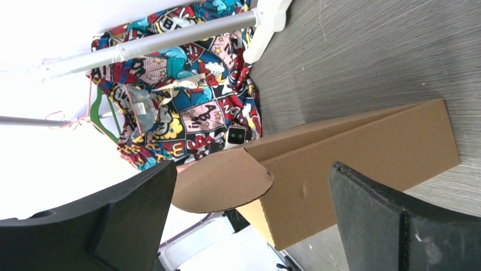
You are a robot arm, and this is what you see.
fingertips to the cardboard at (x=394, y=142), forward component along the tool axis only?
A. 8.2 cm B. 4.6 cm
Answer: B
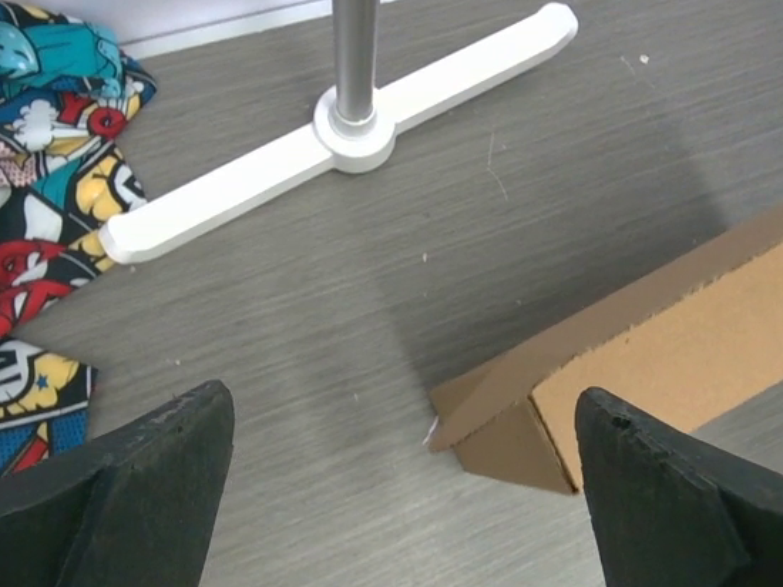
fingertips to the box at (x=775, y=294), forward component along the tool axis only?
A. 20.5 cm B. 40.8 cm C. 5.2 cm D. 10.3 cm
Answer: D
